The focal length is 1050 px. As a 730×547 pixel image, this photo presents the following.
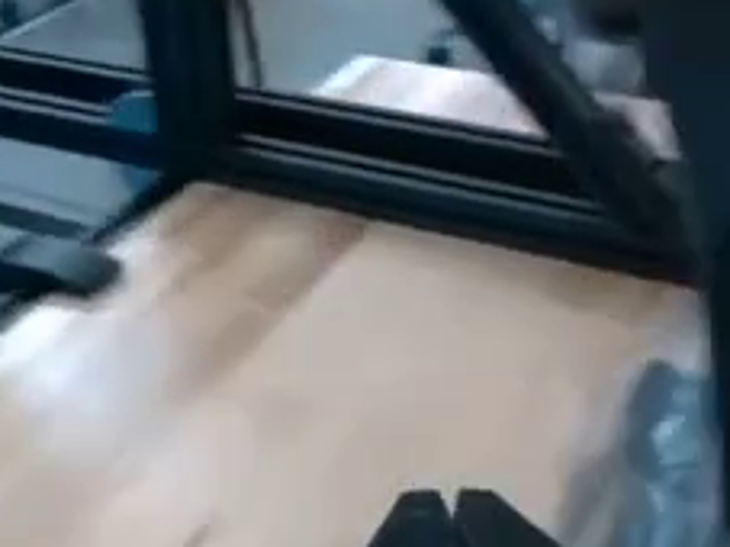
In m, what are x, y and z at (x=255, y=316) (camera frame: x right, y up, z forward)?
(-0.043, -0.018, 0.416)

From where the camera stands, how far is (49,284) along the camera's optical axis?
0.429m

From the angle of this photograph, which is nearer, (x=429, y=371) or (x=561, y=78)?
(x=429, y=371)

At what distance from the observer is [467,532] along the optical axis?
3.67 inches

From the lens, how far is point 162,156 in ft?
1.693

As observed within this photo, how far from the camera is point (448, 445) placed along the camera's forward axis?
1.140 feet

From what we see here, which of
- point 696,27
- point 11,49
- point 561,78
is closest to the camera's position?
point 696,27

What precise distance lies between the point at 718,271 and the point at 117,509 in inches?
9.71

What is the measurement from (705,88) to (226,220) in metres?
0.381

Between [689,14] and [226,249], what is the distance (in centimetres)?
35.9

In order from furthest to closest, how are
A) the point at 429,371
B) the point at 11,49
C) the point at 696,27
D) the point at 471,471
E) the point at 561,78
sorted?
the point at 11,49
the point at 561,78
the point at 429,371
the point at 471,471
the point at 696,27

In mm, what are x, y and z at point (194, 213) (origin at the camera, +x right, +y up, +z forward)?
(-79, 27, 487)

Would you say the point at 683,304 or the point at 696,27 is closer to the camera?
the point at 696,27

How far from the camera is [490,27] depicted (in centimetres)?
41.5

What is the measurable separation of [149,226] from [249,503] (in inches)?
7.47

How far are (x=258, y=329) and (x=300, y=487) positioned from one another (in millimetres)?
92

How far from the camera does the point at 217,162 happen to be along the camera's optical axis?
511mm

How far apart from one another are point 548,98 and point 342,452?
16.9 centimetres

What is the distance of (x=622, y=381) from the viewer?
0.377 metres

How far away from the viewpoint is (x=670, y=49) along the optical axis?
0.386 feet

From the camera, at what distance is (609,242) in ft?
1.441

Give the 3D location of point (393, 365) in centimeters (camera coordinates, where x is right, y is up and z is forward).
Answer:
(1.1, -3.5, 38.7)

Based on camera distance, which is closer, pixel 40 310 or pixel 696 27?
pixel 696 27
